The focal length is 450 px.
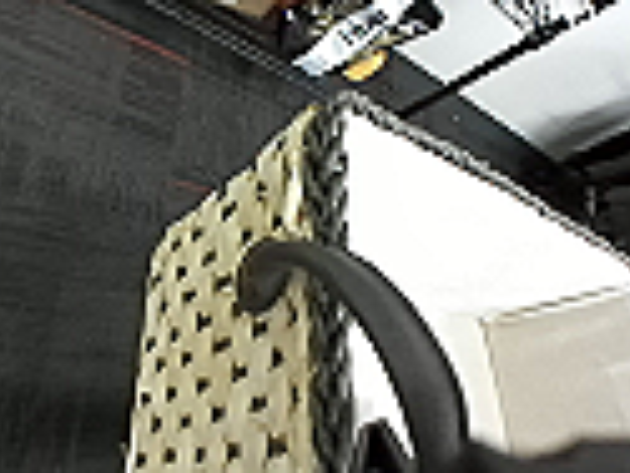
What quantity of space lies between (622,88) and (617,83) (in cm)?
4.3

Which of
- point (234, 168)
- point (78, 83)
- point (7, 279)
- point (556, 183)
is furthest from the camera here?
point (556, 183)

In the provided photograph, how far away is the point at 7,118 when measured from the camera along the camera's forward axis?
76.5 cm

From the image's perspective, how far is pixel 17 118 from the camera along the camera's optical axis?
77.6 cm

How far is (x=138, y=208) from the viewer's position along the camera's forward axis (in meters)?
0.875

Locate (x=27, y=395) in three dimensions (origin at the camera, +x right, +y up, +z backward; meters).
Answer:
(-0.441, -0.244, -0.685)

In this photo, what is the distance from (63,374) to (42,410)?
0.057 m

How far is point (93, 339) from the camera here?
30.08 inches

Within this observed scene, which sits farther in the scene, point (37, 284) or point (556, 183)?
point (556, 183)

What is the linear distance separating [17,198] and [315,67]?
598 millimetres

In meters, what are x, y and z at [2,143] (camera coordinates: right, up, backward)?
(-0.518, 0.155, -0.752)

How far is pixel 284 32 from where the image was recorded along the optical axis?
881 mm

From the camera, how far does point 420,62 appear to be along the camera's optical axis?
150.6 centimetres

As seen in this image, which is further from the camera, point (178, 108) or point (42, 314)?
point (178, 108)

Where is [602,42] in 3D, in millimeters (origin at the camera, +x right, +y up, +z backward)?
(892, 602, -1405)

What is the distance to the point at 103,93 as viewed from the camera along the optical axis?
886 millimetres

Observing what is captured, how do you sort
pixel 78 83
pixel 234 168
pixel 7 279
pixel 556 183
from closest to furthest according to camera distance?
pixel 7 279
pixel 78 83
pixel 234 168
pixel 556 183

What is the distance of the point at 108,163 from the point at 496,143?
1.564 metres

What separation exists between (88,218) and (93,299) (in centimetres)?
14.5

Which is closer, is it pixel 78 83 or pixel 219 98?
pixel 78 83

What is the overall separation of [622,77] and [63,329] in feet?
5.894

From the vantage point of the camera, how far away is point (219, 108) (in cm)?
106.0

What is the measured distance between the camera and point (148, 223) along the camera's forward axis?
0.881 metres
